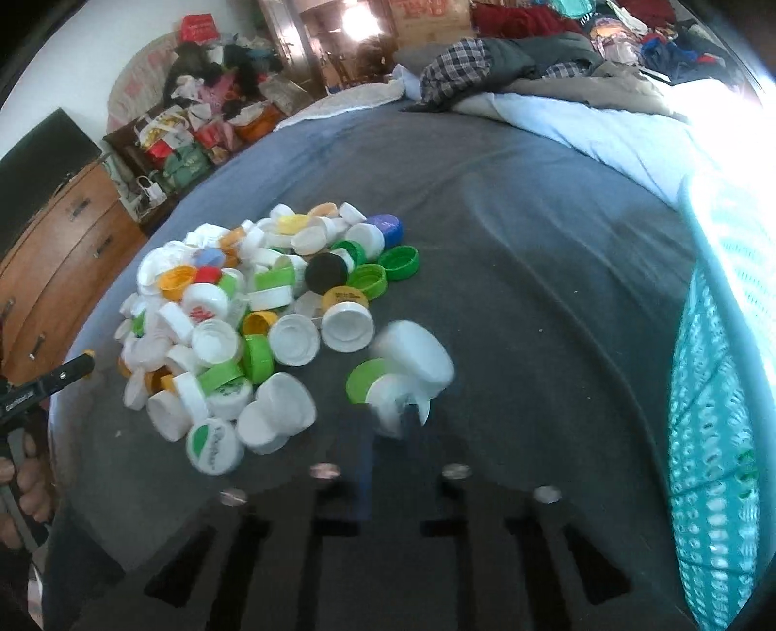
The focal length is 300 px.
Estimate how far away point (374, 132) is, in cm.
47.6
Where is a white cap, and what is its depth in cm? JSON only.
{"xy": [394, 406], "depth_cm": 12.7}
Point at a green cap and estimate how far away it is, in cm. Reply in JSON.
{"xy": [361, 380], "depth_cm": 14.4}
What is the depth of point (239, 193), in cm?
41.3
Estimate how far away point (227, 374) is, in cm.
15.3
